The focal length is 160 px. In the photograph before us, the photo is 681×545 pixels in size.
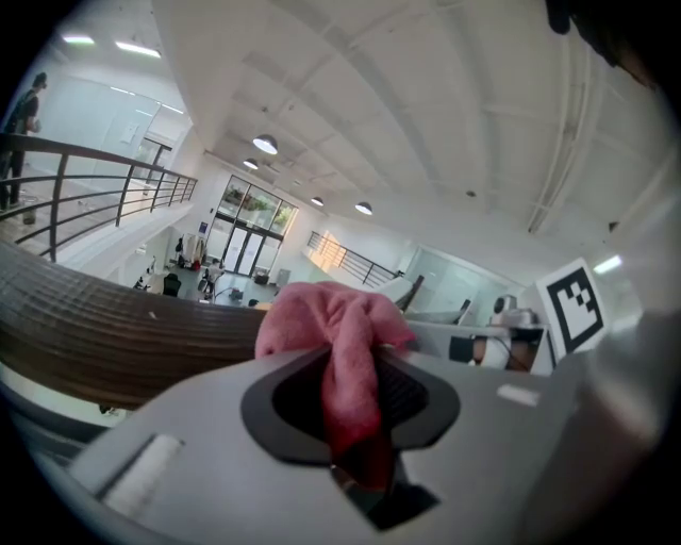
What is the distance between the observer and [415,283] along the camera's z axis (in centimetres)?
424.2

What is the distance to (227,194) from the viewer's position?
17.934 feet

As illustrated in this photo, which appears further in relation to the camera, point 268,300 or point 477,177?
point 268,300

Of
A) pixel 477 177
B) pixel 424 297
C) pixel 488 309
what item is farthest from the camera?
pixel 424 297

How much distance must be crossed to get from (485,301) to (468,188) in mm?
3567

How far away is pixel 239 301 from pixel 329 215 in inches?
222.11

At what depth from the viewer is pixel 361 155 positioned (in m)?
3.789

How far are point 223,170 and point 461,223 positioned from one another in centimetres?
832.5

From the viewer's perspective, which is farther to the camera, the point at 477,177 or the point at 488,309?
the point at 488,309

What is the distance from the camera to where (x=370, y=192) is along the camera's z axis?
19.226ft

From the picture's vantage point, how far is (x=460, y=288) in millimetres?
4755

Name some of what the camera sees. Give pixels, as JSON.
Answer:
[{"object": "handrail", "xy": [108, 330]}, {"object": "cloth", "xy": [337, 346]}]

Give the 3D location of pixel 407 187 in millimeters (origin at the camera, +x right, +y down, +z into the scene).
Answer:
(2109, -2446, 4719)

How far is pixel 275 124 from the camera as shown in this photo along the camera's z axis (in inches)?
133.70

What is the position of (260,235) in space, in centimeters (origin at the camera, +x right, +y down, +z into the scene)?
(-395.8, -131.7, 718.1)

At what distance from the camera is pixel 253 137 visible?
14.613 ft

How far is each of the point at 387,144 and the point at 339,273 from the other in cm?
467.1

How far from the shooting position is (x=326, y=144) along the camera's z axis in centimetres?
402.1
